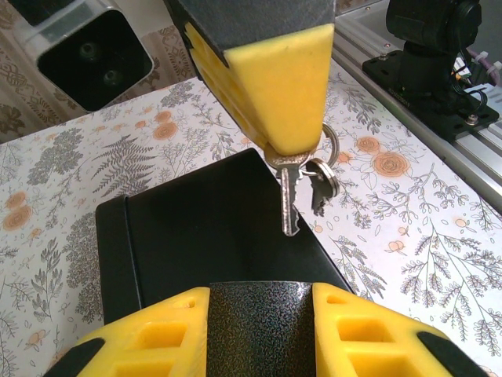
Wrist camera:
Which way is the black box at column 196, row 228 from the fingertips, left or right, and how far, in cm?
left by 2.8 centimeters

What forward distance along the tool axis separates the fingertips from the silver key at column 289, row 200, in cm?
1.6 centimeters

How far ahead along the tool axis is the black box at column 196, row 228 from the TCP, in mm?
46 millimeters

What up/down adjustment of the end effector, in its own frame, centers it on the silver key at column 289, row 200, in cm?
up by 2.6 centimeters

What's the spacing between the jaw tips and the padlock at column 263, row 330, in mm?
14 millimeters

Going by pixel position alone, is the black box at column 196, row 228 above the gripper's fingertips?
yes

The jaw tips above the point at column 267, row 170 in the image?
no

